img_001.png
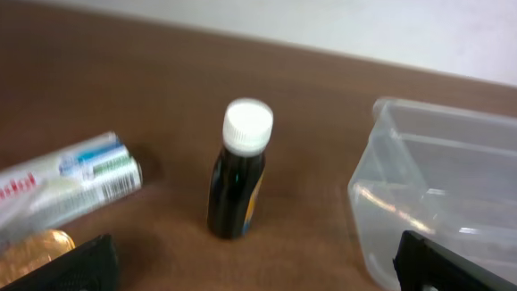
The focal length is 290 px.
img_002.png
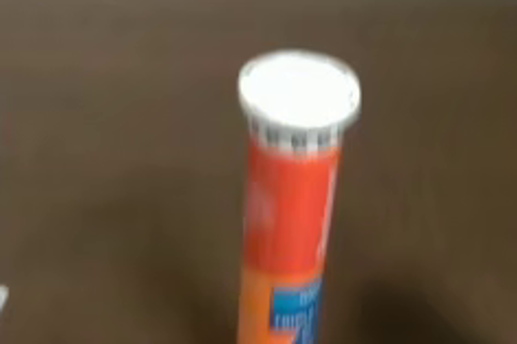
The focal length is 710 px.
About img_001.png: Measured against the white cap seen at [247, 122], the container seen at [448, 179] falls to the right in the image.
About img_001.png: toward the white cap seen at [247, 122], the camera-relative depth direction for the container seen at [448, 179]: closer
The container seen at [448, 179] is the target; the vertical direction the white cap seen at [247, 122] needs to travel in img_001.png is down.
